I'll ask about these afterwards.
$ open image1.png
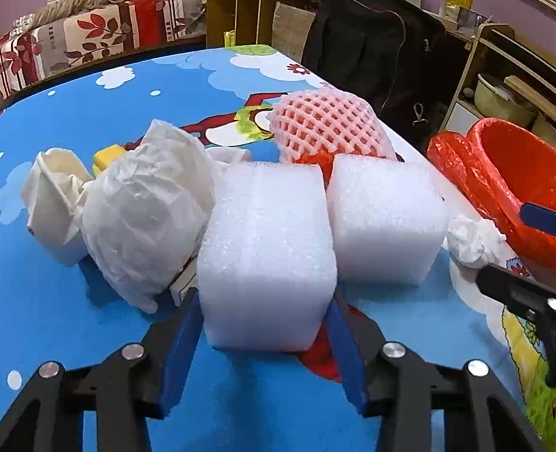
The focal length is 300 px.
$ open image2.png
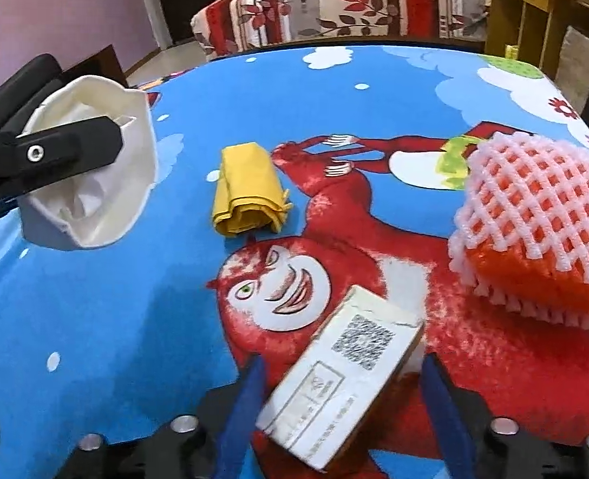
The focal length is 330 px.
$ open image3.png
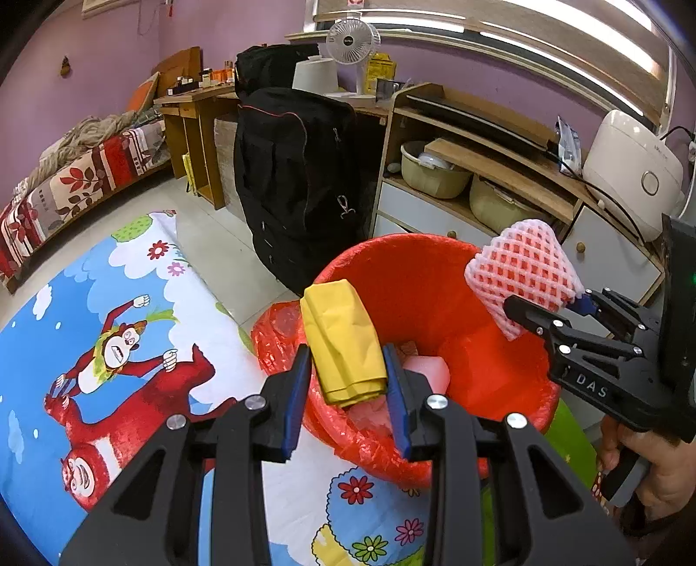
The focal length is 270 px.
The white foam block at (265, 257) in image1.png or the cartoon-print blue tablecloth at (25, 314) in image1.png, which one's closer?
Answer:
The white foam block.
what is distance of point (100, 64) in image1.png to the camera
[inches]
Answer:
66.3 inches.
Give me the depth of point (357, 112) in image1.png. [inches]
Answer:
8.3 inches.
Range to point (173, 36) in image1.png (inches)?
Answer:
67.8 inches.
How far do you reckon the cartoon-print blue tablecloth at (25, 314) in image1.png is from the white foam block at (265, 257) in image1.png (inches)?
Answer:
6.3 inches.
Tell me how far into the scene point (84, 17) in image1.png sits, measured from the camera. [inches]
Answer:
50.1 inches.
